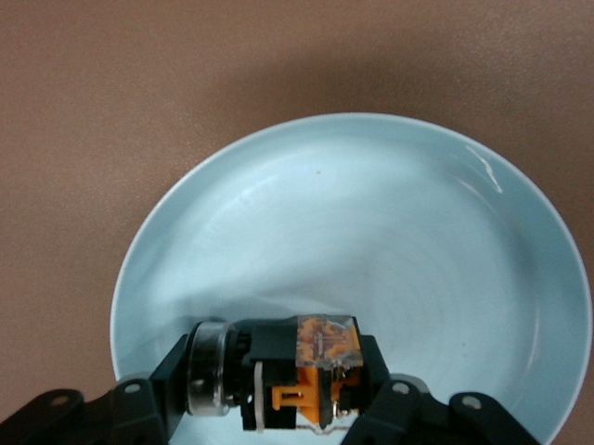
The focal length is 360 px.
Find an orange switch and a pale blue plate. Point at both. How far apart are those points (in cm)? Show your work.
Orange switch: at (316, 357), depth ≈ 12.3 cm
Pale blue plate: at (371, 223), depth ≈ 14.1 cm
Difference in the image plane ≈ 5.1 cm
Depth difference = 14.1 − 12.3 = 1.8 cm
Straight-line distance = √(difference in the image plane² + depth difference²) = √(5.1² + 1.8²) = 5.4 cm
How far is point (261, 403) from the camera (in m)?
0.119
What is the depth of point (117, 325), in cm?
14.1
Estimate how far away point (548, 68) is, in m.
0.132
